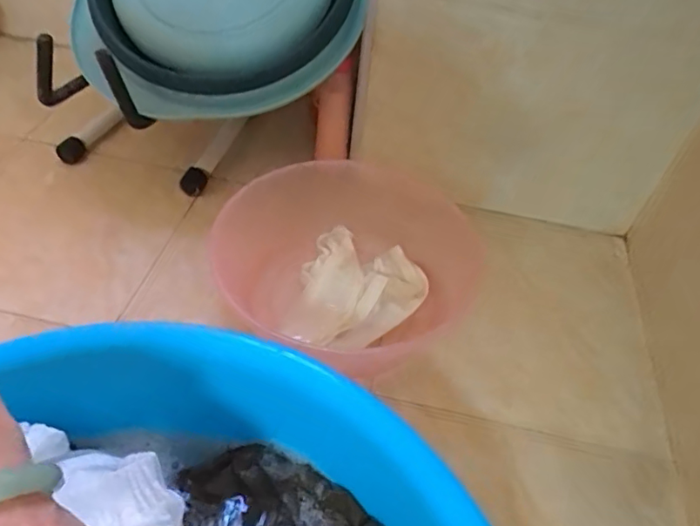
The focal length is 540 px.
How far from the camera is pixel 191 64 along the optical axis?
648mm

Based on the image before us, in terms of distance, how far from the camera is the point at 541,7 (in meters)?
0.598

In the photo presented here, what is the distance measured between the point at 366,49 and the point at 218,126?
0.270 m

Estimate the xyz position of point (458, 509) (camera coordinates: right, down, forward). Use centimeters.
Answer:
(6.7, 15.3, 33.3)

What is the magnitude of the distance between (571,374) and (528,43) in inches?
15.66

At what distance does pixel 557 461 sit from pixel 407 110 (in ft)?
1.542

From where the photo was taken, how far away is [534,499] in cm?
52.6

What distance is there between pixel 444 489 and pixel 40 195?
26.88 inches

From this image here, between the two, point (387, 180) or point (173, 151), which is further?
point (173, 151)

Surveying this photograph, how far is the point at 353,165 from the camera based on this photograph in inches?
27.19

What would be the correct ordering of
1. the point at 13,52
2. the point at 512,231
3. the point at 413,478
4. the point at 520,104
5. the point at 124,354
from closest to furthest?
1. the point at 413,478
2. the point at 124,354
3. the point at 520,104
4. the point at 512,231
5. the point at 13,52

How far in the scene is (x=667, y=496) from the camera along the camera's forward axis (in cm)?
50.6

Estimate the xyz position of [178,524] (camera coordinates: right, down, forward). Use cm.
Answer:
(-11.7, 17.8, 36.7)

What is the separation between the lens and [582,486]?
1.725 ft

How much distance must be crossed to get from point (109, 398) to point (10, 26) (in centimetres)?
89.1

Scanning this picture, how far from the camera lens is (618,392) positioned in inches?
24.79

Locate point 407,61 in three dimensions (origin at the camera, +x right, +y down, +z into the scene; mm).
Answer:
(72, -251, 670)

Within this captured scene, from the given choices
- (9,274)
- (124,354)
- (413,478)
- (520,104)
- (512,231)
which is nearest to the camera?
(413,478)

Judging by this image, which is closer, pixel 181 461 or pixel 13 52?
pixel 181 461

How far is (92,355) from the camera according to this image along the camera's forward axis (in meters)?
0.395

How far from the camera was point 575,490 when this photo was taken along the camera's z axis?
0.524m

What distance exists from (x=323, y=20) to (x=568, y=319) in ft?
1.539

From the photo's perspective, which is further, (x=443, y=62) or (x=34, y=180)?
(x=34, y=180)
